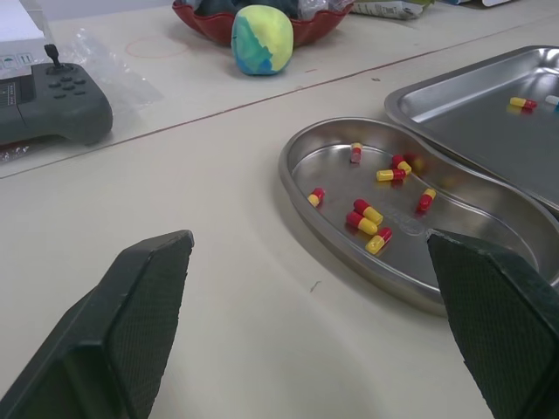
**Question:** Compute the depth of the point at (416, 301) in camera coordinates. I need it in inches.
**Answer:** Maybe 6.3 inches.

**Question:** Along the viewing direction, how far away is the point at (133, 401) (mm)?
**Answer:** Its depth is about 63 millimeters.

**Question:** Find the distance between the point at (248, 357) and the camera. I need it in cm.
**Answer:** 14.5 centimeters.

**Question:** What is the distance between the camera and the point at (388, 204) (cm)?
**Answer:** The point at (388, 204) sits about 22.6 centimeters away.

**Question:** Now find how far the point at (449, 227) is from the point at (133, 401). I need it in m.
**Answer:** 0.197 meters

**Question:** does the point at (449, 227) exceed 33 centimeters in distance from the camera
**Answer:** No.

